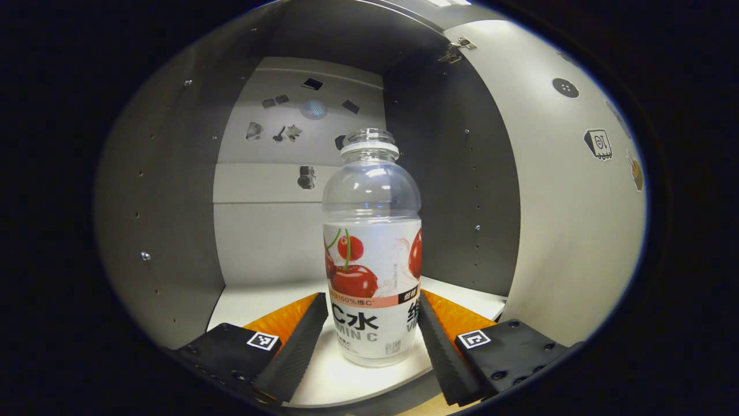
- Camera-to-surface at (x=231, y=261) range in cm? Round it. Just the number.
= 24
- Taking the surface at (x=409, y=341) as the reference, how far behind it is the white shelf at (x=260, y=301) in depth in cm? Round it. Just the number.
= 11
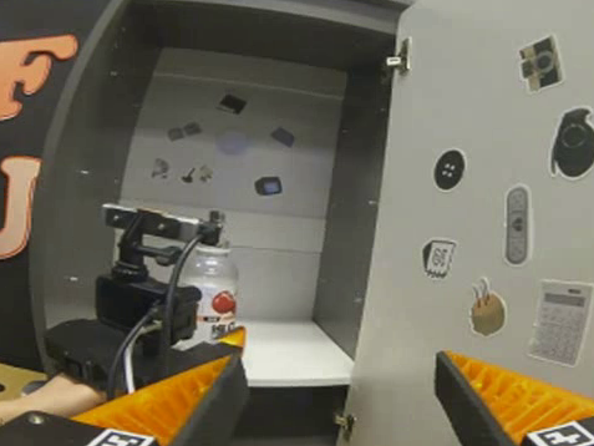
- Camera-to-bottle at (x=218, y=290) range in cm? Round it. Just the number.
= 47
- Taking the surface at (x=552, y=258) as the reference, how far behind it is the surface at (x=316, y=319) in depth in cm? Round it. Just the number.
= 55
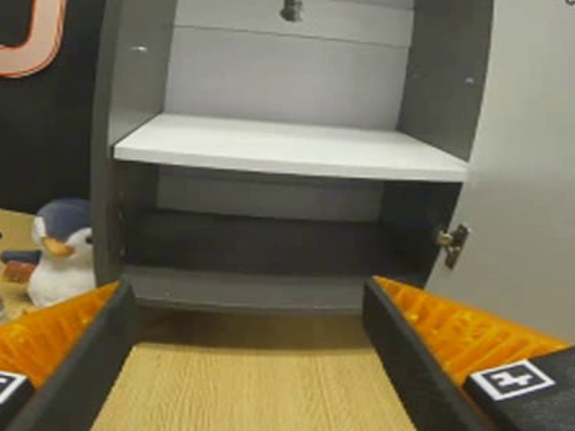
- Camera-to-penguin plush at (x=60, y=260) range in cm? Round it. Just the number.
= 56
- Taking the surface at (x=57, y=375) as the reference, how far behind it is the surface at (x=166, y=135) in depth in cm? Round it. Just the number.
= 47
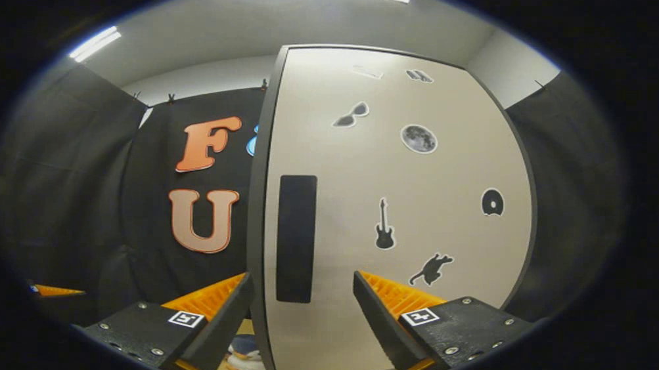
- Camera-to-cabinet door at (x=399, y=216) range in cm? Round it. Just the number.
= 21
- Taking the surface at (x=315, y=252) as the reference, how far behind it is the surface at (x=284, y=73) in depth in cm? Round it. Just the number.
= 9
